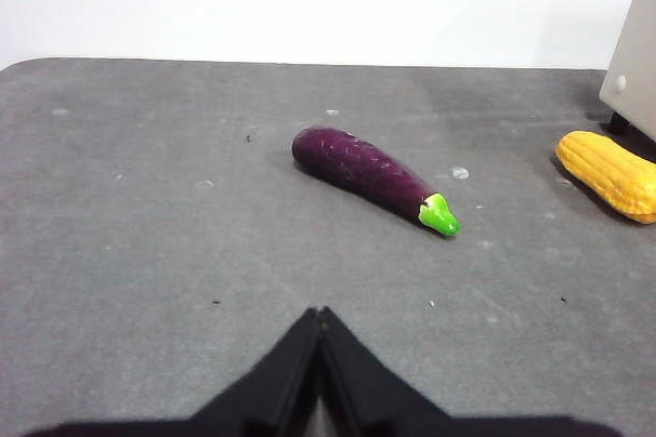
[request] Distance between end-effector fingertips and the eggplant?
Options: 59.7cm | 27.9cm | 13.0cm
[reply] 27.9cm
